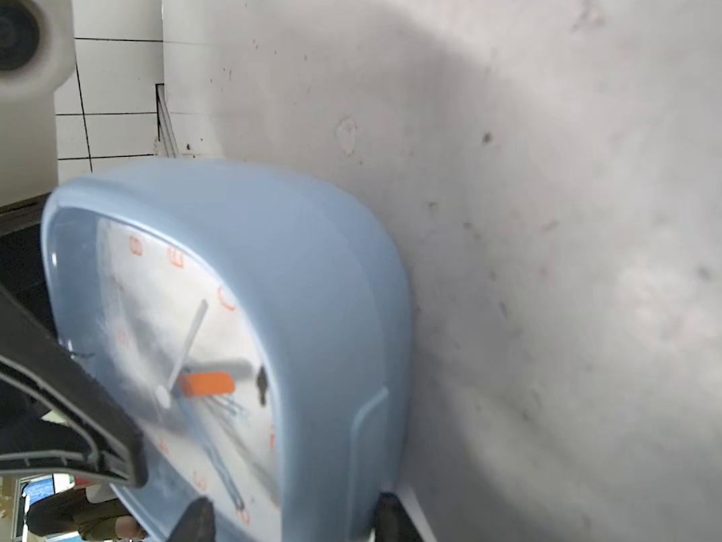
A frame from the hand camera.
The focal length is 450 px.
Range to the point at x=482, y=299? No need to be exact.
=> approx. 8 cm
Quick one: the point at x=100, y=439 nearer the lens than the point at x=479, y=484? (Y/N)
=> N
The point at x=395, y=270 closer than 4 cm to the lens? (Y/N)
=> N
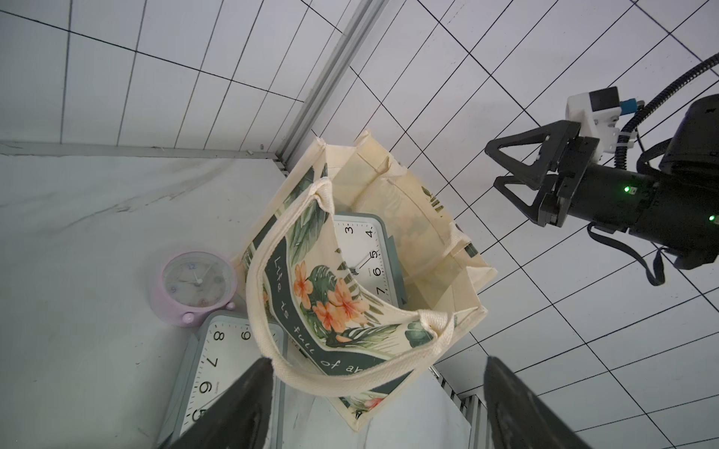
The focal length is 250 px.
Range to the point at x=431, y=154? No need to be exact.
=> approx. 52 cm
Quick one: the point at x=188, y=42 nearer the lens than the point at x=591, y=289? (Y/N)
=> Y
The point at x=640, y=204 closer than 35 cm to the lens? (Y/N)
=> Y
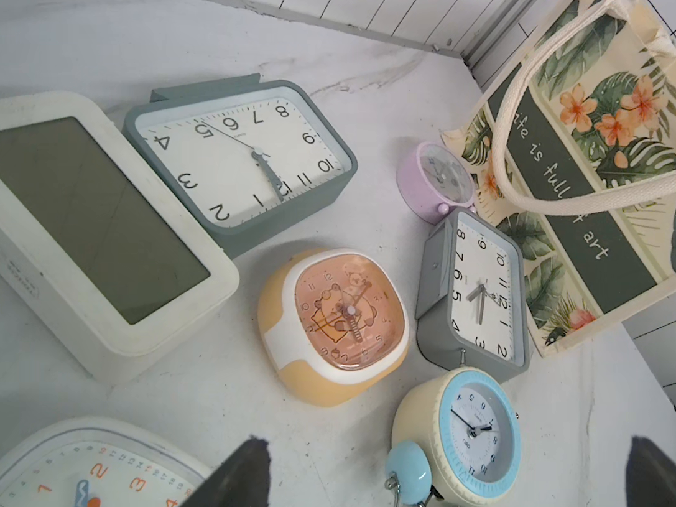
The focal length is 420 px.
Range to the point at x=194, y=271? No need to be exact.
=> approx. 25 cm
Quick one: the point at x=105, y=374 nearer the lens than the point at x=385, y=256? (Y/N)
=> Y
The point at x=63, y=376 closer than 40 cm to the lens? (Y/N)
=> Y
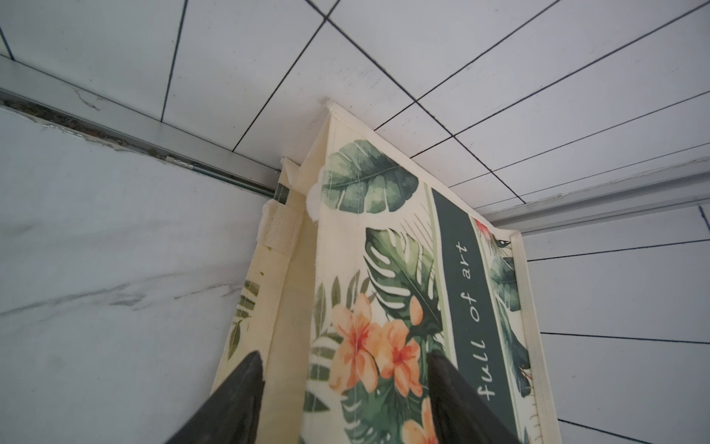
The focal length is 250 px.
Range to the point at x=223, y=66? No need to be exact.
=> approx. 15 cm
Quick one: the point at x=371, y=103 nearer the lens than the point at x=392, y=414? (Y/N)
=> N
The point at x=62, y=386 closer than 30 cm to the lens? (Y/N)
=> Y
